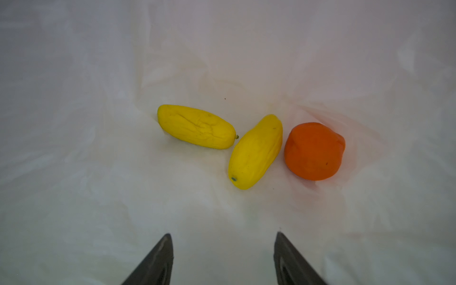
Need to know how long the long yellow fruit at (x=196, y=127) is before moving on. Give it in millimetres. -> Approximately 111 mm.
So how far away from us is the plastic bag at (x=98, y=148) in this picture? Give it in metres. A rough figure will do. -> The camera is 0.23 m from the plastic bag at (x=98, y=148).
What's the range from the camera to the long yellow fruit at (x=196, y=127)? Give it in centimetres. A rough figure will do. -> I'd say 22 cm.
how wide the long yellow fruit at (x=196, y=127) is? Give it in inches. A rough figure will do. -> 2 in
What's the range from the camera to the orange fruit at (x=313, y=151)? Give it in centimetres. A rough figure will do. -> I'd say 21 cm.
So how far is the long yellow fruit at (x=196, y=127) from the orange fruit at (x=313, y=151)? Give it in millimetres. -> approx 159 mm
